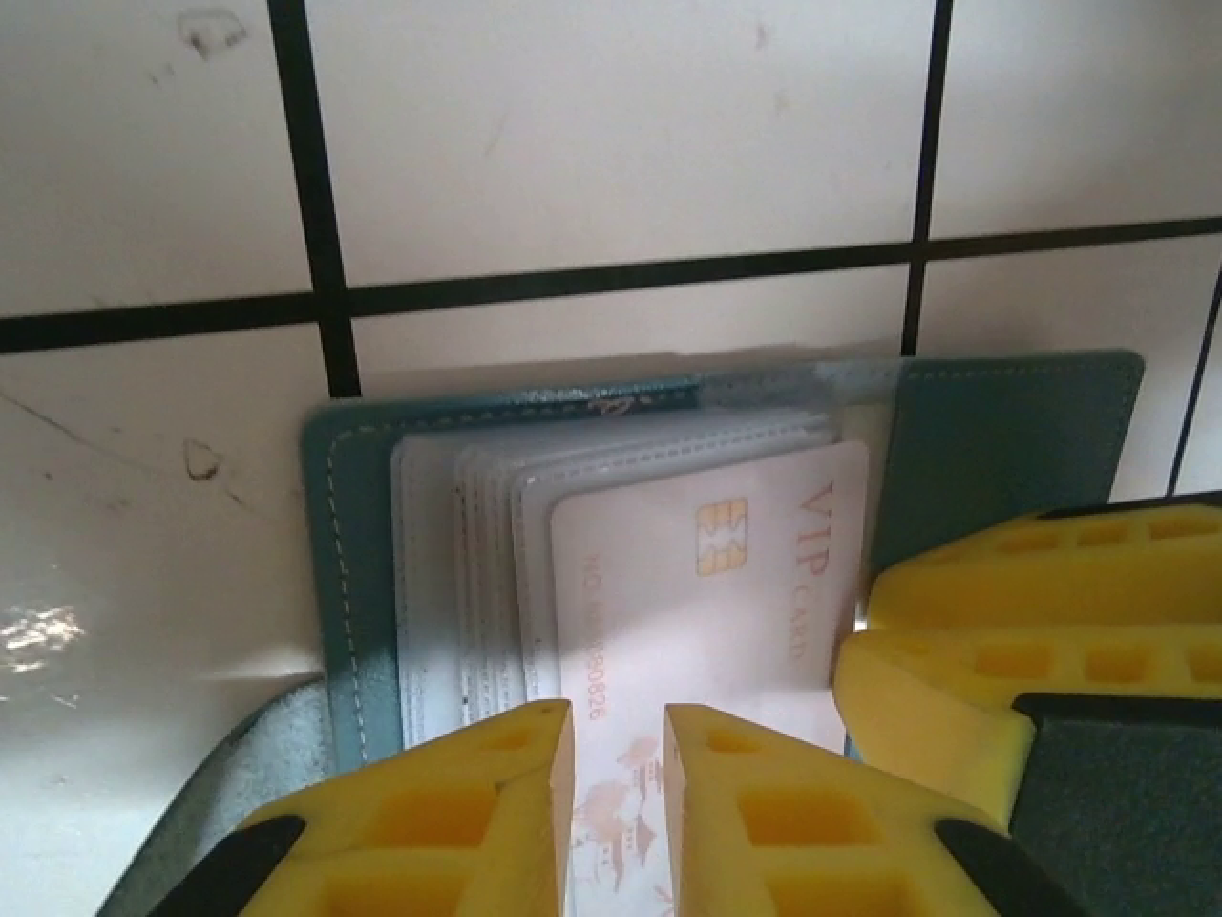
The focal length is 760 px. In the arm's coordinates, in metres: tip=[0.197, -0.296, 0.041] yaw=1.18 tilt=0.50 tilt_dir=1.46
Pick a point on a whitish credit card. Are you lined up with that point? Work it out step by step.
Whitish credit card: at (709, 574)
Where the gripper would land: (566, 673)
Offset right in the picture ≈ 0.023 m
Offset up in the picture ≈ 0.010 m
Picture right, in the arm's axes = (cos(yaw), sin(yaw)) = (cos(1.18), sin(1.18)) = (0.381, 0.925)
Picture up, in the arm's axes = (-sin(yaw), cos(yaw)) = (-0.925, 0.381)
Move = offset right × picture right + offset up × picture up = 0.023 × (0.381, 0.925) + 0.010 × (-0.925, 0.381) = (0.000, 0.025) m
Goal = tip + move = (0.197, -0.296) + (0.000, 0.025) = (0.197, -0.271) m
Length of the move = √(0.000² + 0.025²) = 0.025 m
Lined up (within 0.02 m)? 0.025 ≥ 0.02, so no
